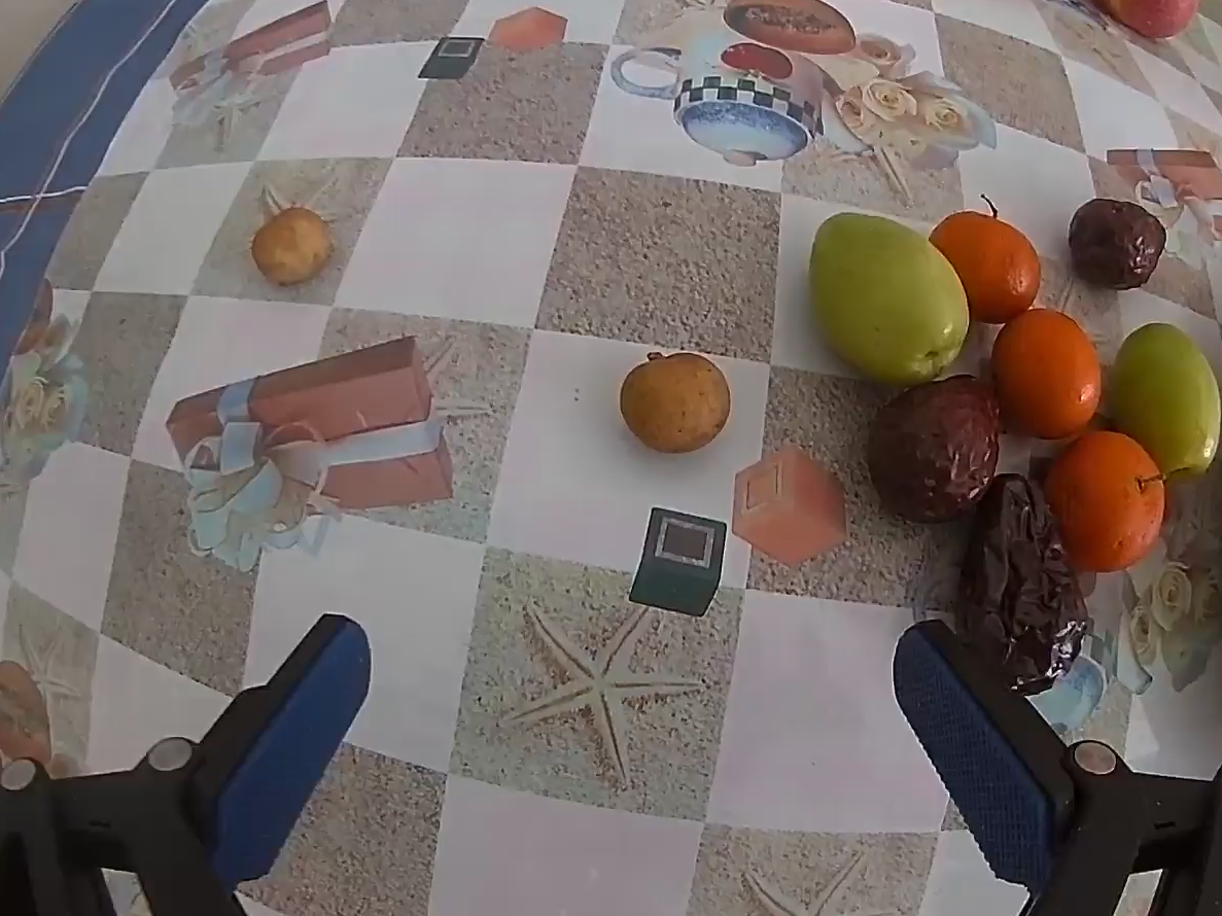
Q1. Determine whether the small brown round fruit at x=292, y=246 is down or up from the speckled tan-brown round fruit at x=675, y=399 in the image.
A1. Up.

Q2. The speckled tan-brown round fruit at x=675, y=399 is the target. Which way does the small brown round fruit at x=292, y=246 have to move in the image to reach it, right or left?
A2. Right.

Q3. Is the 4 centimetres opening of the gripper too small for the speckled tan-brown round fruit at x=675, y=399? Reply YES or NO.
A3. NO.

